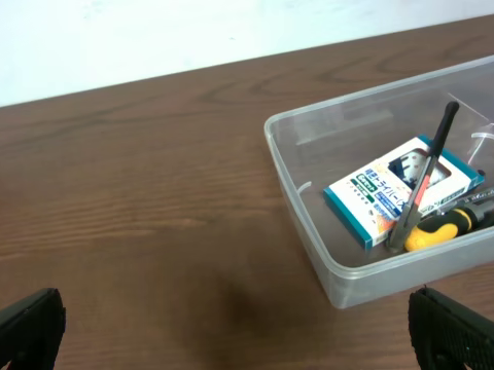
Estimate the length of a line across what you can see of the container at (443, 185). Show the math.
Real span ≈ 19.5 cm
Opposite edges: (413, 77), (467, 267)
Span in the image = sqrt((467 - 413)^2 + (267 - 77)^2) = 198 px
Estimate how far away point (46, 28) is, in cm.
54.0
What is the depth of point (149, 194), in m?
0.43
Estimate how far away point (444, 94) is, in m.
0.37
